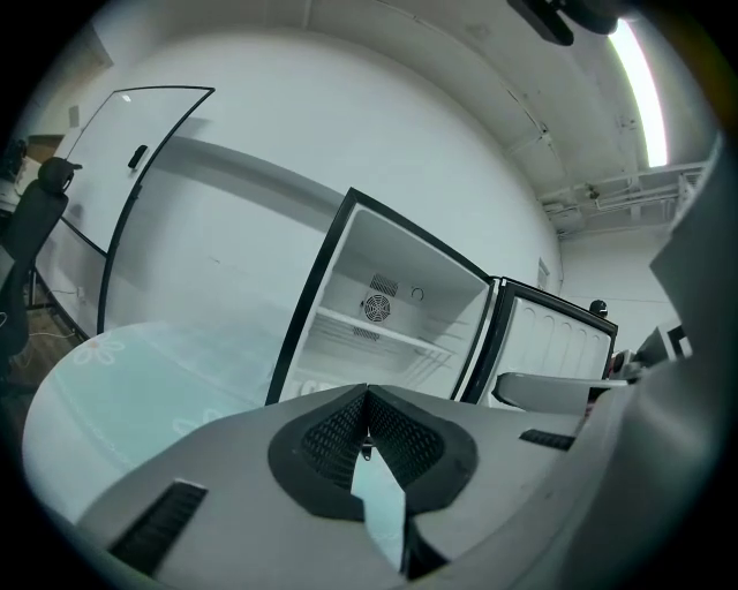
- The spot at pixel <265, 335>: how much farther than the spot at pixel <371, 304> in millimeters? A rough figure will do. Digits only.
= 249
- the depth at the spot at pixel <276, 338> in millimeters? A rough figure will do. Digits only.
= 762
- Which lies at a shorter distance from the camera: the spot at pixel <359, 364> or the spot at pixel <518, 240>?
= spot at pixel <359, 364>
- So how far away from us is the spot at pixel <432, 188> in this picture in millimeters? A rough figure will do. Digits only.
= 876
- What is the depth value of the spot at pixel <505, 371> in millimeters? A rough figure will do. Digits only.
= 311
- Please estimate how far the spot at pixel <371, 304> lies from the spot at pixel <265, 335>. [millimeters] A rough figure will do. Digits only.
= 584
